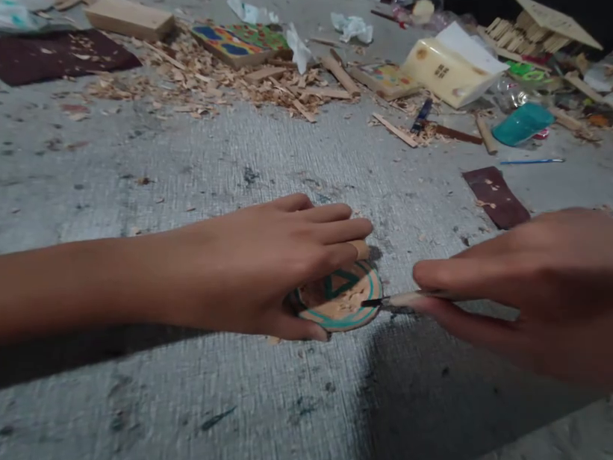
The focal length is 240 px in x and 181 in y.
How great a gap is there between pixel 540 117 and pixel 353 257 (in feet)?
1.43

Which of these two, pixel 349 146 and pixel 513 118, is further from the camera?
pixel 513 118

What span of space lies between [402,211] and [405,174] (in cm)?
7.3

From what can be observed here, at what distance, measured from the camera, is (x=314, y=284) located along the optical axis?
188mm

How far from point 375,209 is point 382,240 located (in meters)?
0.05

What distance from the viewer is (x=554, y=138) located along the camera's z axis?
40.3 cm

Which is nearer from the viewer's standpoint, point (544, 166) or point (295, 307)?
point (295, 307)

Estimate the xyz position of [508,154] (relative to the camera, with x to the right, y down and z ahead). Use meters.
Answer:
(0.326, -0.163, 0.348)

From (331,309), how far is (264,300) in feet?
0.23

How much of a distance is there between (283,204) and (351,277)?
9.4 centimetres

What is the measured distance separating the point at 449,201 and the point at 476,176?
0.265 ft

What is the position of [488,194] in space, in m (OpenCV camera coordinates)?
(0.238, -0.062, 0.285)

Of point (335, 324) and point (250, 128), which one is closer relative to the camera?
point (335, 324)

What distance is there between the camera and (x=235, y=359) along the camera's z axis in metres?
0.17

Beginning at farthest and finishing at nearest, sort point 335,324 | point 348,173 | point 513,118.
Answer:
point 513,118 > point 348,173 > point 335,324

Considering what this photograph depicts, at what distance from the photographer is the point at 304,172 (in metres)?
0.26

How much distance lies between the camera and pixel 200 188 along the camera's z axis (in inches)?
9.13

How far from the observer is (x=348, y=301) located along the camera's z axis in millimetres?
185

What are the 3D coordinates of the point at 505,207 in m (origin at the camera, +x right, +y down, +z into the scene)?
(0.252, -0.037, 0.273)

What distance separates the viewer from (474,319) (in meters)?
0.11

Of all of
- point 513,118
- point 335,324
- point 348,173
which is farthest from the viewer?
point 513,118

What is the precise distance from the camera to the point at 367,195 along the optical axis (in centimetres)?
25.8

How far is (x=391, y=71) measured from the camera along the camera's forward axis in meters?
0.37
